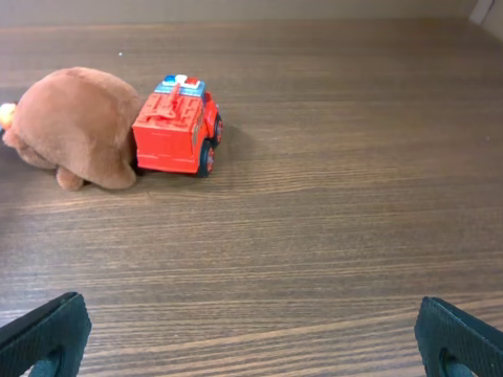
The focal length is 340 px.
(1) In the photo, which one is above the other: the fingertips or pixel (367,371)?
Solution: In the photo, the fingertips are above pixel (367,371).
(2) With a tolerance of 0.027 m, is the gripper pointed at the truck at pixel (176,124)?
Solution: No
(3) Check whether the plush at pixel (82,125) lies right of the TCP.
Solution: No
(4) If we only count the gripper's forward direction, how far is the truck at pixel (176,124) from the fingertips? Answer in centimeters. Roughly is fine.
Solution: About 18 cm along the axis.
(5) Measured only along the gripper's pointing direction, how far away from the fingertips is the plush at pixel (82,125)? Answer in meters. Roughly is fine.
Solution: That'd be 0.18 m.
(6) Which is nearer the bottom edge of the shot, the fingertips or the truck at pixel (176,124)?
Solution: The fingertips are closer to the bottom edge than the truck at pixel (176,124).
